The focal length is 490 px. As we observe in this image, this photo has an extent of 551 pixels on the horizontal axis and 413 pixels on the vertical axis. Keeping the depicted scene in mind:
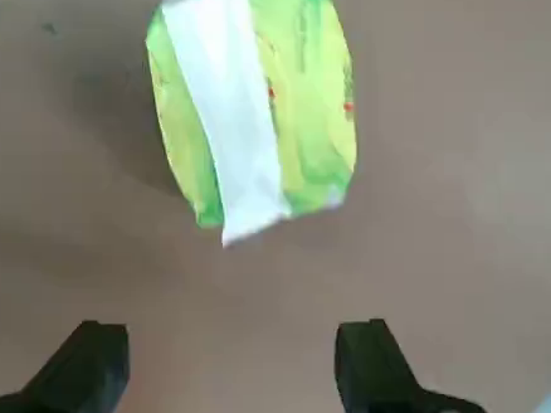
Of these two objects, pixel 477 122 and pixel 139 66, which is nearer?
pixel 139 66

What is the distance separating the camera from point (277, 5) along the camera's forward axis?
239 mm

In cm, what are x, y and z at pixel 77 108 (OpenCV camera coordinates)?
(-11.7, -5.8, 28.2)

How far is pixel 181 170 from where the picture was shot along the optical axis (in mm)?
277

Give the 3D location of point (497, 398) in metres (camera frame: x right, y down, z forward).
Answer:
(0.214, 0.185, 0.481)

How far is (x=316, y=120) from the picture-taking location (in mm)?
279

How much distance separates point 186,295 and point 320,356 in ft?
0.419

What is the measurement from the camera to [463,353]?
0.444 meters

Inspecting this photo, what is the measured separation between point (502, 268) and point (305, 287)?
0.570ft

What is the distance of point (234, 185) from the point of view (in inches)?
9.62

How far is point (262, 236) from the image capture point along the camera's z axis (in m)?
0.347

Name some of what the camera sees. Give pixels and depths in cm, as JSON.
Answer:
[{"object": "white tissue", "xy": [227, 116], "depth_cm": 23.5}]

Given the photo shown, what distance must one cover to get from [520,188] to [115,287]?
1.034ft

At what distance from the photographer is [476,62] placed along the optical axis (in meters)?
0.332

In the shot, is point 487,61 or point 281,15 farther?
point 487,61

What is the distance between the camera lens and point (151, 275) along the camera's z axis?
0.338 m

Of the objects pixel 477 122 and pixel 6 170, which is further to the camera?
pixel 477 122

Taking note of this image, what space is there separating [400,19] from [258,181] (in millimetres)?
150
